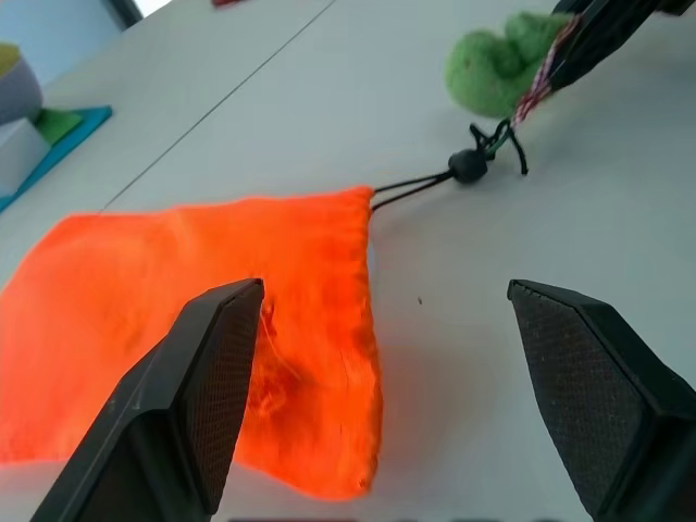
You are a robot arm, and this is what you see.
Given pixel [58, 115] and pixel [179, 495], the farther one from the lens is pixel [58, 115].
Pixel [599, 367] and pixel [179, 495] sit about 6.9 cm from each other.
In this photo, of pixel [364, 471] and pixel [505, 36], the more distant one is pixel [505, 36].
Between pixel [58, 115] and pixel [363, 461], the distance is 53.4 cm.
